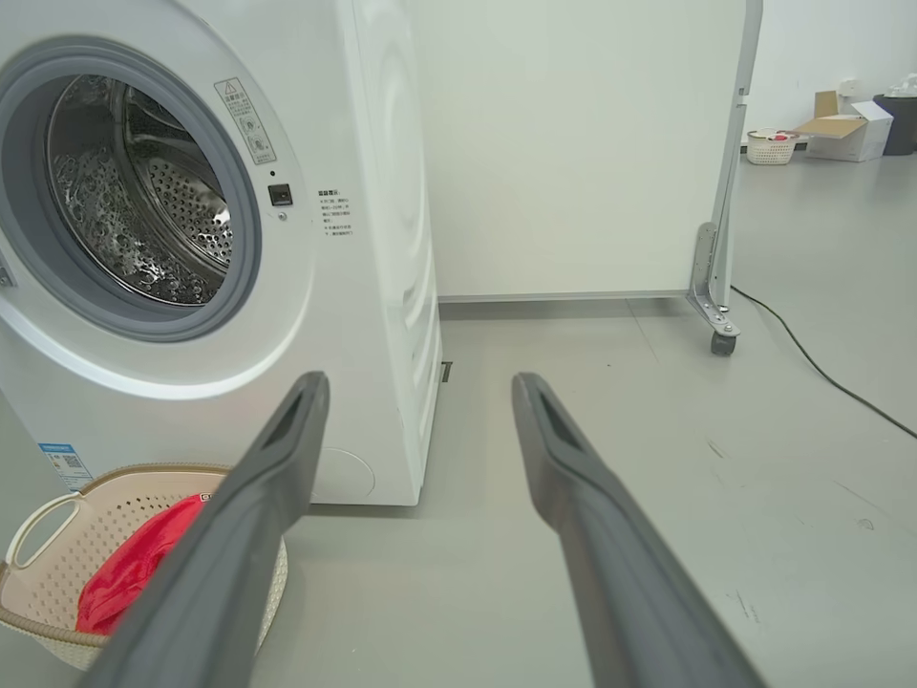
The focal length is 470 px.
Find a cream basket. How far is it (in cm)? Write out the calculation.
Location: (38, 574)
Endpoints: (27, 635), (148, 464)
Size in the image = √((148 - 27)² + (635 - 464)²) = 209 px
Real size ≈ 21.9 cm
Depth = focal length × real size / size in the image = 470 × 21.9 / 209 = 49.2 cm
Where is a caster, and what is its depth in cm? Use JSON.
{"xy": [723, 345], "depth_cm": 89.5}
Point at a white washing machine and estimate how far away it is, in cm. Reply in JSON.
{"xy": [382, 191], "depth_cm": 47.6}
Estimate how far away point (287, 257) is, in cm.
48.8
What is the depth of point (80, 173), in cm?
64.5
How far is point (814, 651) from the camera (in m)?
0.436
